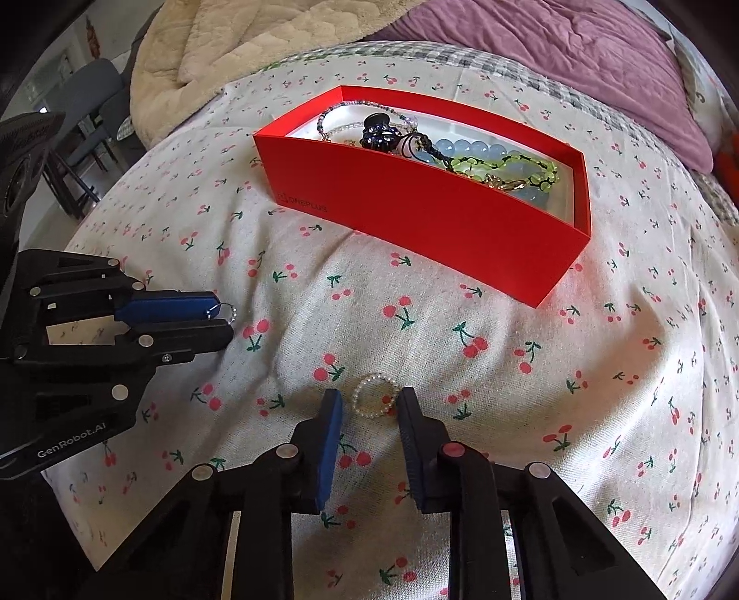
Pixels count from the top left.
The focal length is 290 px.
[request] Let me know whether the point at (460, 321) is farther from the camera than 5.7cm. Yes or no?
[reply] Yes.
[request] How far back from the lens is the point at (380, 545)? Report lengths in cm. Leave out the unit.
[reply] 8.1
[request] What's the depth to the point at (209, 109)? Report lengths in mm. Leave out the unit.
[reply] 340
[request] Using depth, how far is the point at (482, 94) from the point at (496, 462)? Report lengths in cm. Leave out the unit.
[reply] 34.4
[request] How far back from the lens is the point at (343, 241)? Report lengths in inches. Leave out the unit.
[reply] 6.1
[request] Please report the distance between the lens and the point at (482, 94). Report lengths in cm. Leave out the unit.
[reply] 22.2
